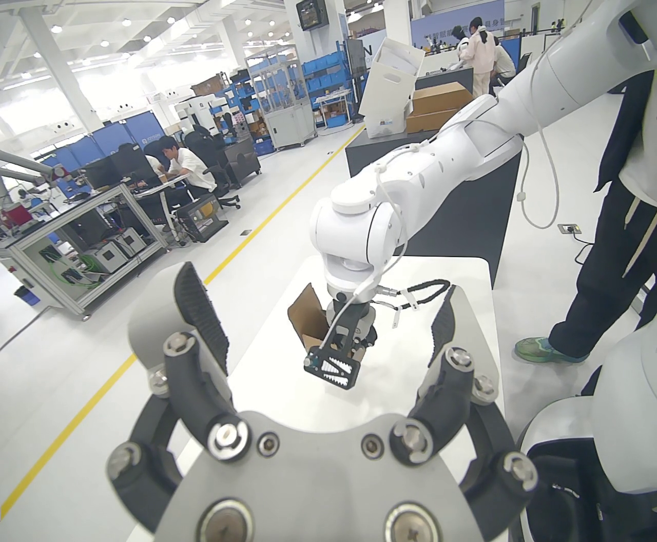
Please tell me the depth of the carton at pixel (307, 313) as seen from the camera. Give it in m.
~0.44 m
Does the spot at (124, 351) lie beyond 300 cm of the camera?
no
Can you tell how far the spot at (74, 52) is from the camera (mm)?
~4935 mm
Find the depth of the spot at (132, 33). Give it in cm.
~540 cm
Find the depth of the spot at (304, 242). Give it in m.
~2.38 m
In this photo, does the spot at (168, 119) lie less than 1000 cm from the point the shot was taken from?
yes
